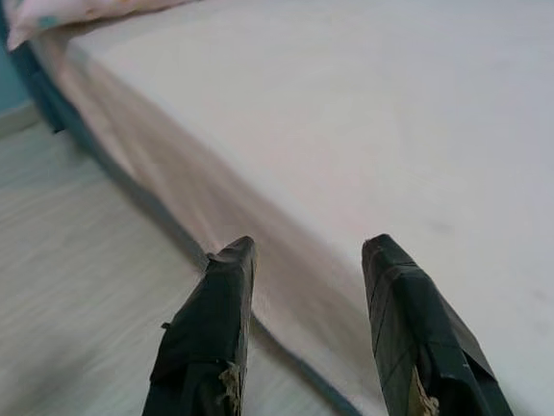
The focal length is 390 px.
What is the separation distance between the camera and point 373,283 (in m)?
0.094

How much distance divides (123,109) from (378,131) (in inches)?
14.29

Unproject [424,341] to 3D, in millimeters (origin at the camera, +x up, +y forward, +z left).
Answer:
(-23, 67, -25)

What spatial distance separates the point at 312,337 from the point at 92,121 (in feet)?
1.665

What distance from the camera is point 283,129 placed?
19.64 inches

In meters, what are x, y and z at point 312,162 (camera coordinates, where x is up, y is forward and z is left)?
(0.054, 0.465, -0.041)

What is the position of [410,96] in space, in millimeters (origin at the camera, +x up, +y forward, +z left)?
(158, 558, -189)

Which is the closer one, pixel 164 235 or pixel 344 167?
pixel 344 167

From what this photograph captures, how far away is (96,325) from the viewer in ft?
2.656

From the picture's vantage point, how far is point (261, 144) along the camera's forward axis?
480mm

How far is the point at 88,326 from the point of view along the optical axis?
0.809 m

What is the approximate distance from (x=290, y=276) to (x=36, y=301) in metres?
0.662

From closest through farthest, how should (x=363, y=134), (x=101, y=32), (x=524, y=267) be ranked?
1. (x=524, y=267)
2. (x=363, y=134)
3. (x=101, y=32)

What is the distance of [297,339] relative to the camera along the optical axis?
0.510m

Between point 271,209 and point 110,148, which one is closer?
point 271,209

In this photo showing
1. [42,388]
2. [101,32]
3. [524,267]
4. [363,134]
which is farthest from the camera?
[42,388]

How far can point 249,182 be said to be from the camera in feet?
1.469

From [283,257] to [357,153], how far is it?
0.156m

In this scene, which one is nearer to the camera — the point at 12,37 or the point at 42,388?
the point at 12,37

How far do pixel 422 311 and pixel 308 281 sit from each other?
0.363m

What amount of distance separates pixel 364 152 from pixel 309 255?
15.4 cm

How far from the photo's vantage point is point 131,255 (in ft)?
2.879

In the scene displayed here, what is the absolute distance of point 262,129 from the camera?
0.497 m
